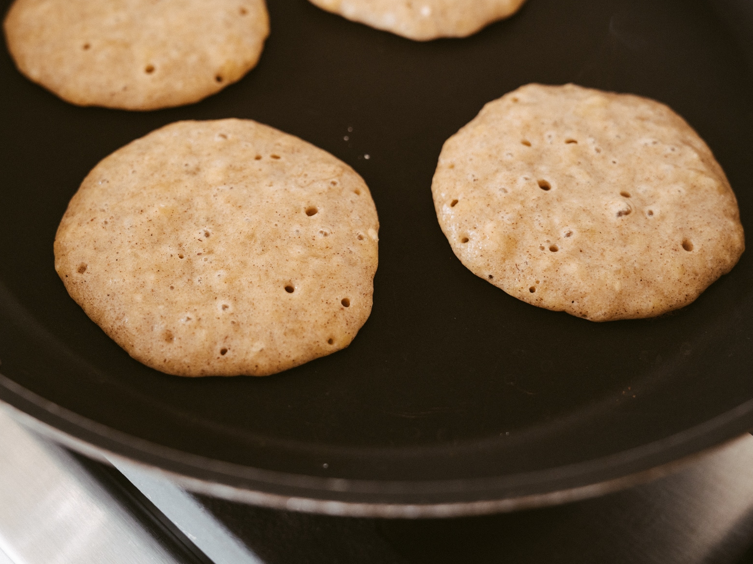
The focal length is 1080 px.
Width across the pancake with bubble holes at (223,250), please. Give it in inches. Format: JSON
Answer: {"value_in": 3.7}
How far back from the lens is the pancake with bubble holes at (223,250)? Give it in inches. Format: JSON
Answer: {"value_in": 12.3}
